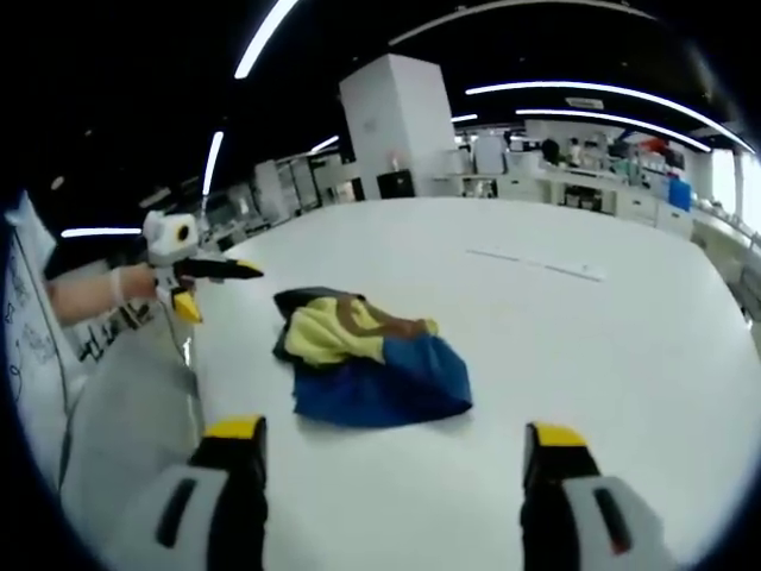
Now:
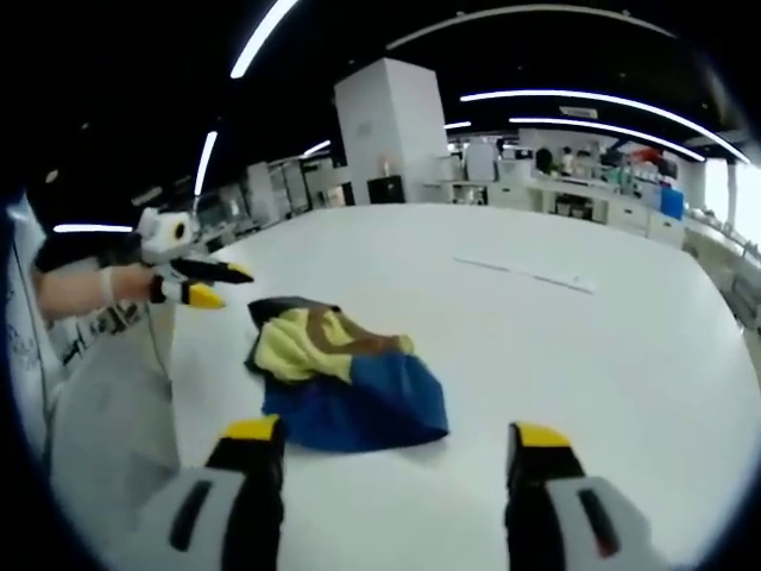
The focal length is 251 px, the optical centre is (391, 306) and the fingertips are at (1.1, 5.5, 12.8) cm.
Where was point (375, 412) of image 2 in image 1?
[406, 389]
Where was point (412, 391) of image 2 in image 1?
[440, 368]
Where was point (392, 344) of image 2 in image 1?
[419, 327]
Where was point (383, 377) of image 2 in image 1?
[413, 357]
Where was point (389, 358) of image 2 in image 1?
[417, 339]
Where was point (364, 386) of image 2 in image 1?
[396, 365]
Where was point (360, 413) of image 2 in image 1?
[392, 391]
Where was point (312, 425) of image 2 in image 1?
[344, 404]
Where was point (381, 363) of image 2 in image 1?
[410, 344]
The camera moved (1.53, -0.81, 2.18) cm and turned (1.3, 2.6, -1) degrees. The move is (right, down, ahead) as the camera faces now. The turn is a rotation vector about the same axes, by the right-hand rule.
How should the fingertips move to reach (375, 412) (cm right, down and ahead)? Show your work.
In image 1: (406, 389)
Lens distortion: too large to triangulate
Depth by eye ≈ 19.0 cm
Right of the camera ≈ -1.3 cm
Down from the camera ≈ 8.5 cm
Offset = (right, down, depth) − fingertips = (-1.3, 8.5, 19.0) − (1.1, 5.5, 12.8) = (-2.4, 3.0, 6.2) cm
Would the fingertips close on that exact spot? no
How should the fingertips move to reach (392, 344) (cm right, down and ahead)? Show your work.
In image 1: (419, 327)
Lens distortion: small
With the camera's turn undone = (419, 327) rotated by (-1.3, -2.6, 1) degrees = (407, 333)
Shift in x = 407 − 392 = 15 px
Pixels from centre = 407 − 391 = 16 px
Depth = (focal length × move right − pixels from centre × move ahead) / shift = (251 × 1.53 − 16 × 2.18) / 15 = (384.03 − 34.88) / 15 = 349.15 / 15 = 23.3 cm
Right of the camera = (x − centre x) × depth / focal length = (392 − 391) × 23.3 / 251 = 0.1 cm
Down from the camera = (y − centre y) × depth / focal length = (344 − 306) × 23.3 / 251 = 3.5 cm
Offset = (right, down, depth) − fingertips = (0.1, 3.5, 23.3) − (1.1, 5.5, 12.8) = (-1.0, -2.0, 10.5) cm
Would the fingertips close on that exact spot? no
